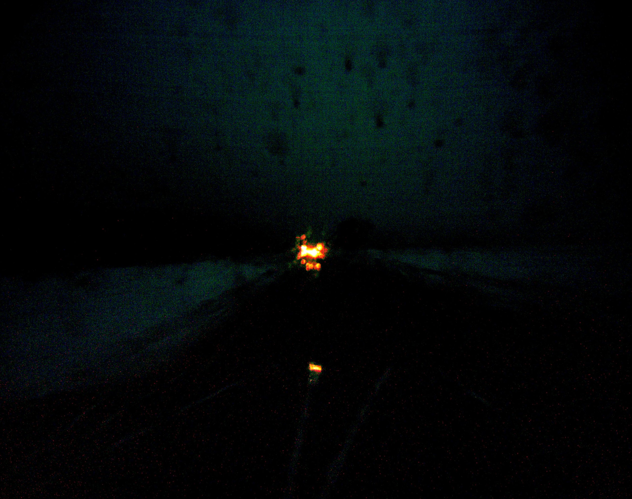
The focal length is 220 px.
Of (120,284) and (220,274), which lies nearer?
(120,284)

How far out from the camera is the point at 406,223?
1830 cm

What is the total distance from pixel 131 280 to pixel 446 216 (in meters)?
23.6

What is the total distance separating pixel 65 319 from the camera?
7.22 metres

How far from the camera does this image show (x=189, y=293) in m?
11.9

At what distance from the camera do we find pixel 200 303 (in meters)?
8.54

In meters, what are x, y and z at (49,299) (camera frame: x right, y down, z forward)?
(-13.75, 2.42, 11.40)

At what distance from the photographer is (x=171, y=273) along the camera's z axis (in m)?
25.0

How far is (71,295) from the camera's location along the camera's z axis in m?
12.0

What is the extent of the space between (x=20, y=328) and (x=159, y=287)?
773cm

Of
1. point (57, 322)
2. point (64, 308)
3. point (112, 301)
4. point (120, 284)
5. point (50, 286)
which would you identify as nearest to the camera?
point (57, 322)

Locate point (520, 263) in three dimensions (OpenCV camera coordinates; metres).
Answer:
(15.33, 0.85, 16.75)

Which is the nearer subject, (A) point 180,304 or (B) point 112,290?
(A) point 180,304

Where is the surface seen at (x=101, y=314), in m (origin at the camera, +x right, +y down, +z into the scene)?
(-7.55, 2.18, 7.78)

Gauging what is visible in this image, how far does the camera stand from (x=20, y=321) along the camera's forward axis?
275 inches

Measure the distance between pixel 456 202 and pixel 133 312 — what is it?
1178 centimetres

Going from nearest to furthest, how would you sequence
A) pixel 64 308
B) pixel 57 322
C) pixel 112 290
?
pixel 57 322 → pixel 64 308 → pixel 112 290

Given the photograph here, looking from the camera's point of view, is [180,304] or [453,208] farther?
[180,304]

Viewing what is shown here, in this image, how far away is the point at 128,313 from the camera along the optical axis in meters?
7.91

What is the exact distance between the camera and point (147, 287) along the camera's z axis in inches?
552

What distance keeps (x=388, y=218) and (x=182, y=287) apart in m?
16.1

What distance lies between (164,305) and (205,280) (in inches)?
306

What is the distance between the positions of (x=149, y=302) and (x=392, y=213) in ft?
55.9
